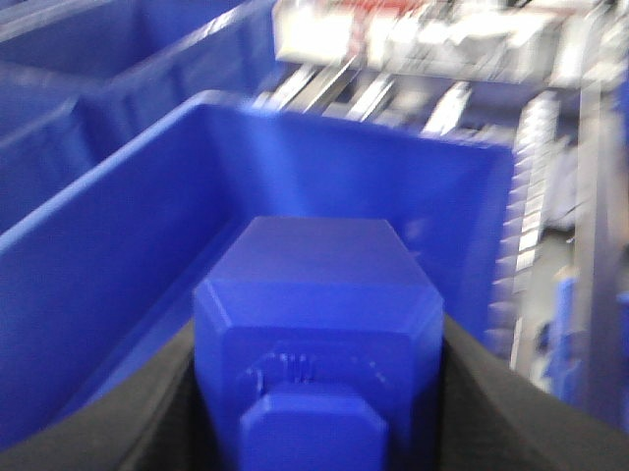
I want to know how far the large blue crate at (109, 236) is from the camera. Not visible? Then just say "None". 18 in.
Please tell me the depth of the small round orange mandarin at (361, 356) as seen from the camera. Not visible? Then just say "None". None
